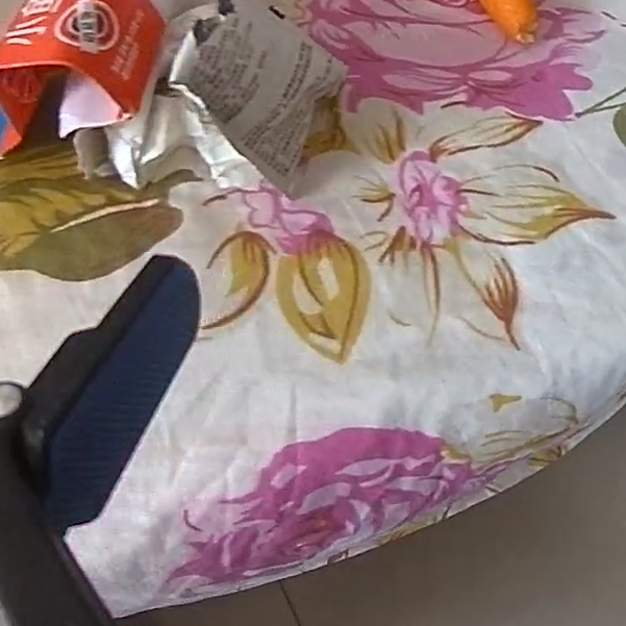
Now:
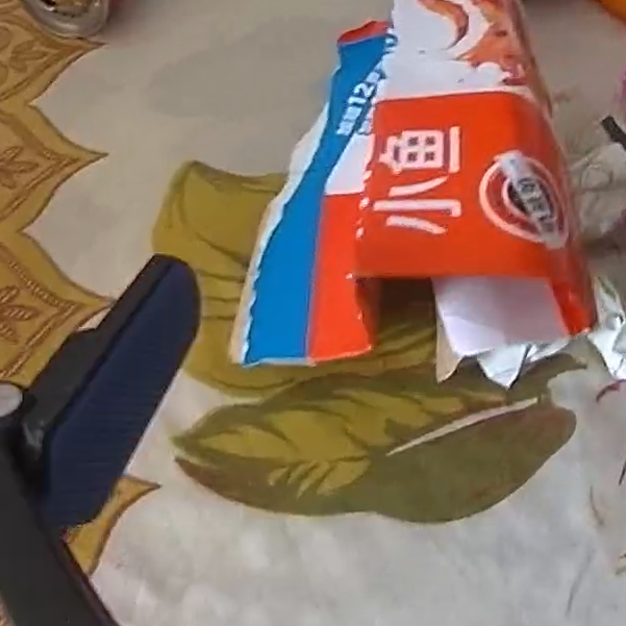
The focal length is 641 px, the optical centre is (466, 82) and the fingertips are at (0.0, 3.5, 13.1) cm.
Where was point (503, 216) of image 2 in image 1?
[63, 32]
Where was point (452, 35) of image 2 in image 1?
out of view
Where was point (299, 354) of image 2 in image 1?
out of view
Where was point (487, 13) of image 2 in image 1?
out of view
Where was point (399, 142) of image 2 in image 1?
[34, 0]
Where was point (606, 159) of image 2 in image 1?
[198, 13]
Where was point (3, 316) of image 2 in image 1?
out of view
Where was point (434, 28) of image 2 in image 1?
out of view
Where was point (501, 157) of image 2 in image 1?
[79, 1]
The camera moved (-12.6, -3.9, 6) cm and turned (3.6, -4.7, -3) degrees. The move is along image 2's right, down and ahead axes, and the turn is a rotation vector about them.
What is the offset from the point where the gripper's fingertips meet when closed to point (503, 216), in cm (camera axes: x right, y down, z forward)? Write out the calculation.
Same point in image 1: (63, 32)
Lens distortion: too large to triangulate
Depth by eye ≈ 13.3 cm
Right of the camera = (x - centre x) * depth / focal length = (503 - 466) * 13.3 / 641 = 0.8 cm
Down from the camera = (y - centre y) * depth / focal length = (216 - 82) * 13.3 / 641 = 2.8 cm
From the fingertips = (right, down, depth) - fingertips = (0.8, 2.8, 13.3) - (0.0, 3.5, 13.1) = (0.8, -0.7, 0.2) cm
If I closed now, would that point be between the fingertips? yes
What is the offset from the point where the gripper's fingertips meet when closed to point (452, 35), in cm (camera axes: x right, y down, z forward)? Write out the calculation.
Same point in image 1: out of view, so can't triangulate
Depth by eye ≈ 18.2 cm
Right of the camera = (x - centre x) * depth / focal length = (452 - 466) * 18.2 / 641 = -0.4 cm
Down from the camera = (y - centre y) * depth / focal length = (35 - 82) * 18.2 / 641 = -1.3 cm
From the fingertips = (right, down, depth) - fingertips = (-0.4, -1.3, 18.2) - (0.0, 3.5, 13.1) = (-0.4, -4.8, 5.1) cm
If I closed now, would that point be between the fingertips? no
